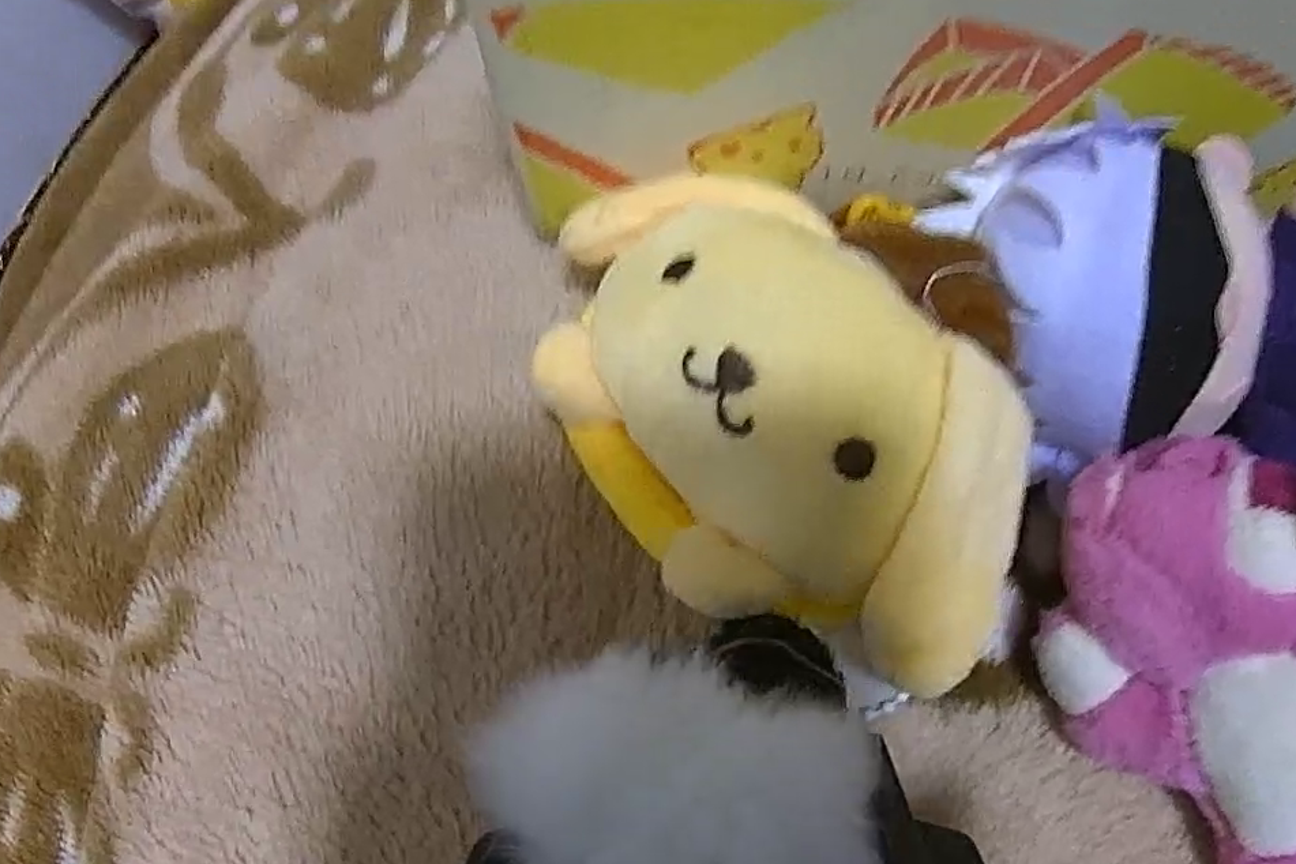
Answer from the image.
If you cut the photo in half but wanted to keep the plush doll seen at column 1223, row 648, which half would you throw away, right or left?
Answer:
Left
If the yellow plush is dragged toward the plush doll, which side of the yellow plush leads, right or left?
Answer:
Right
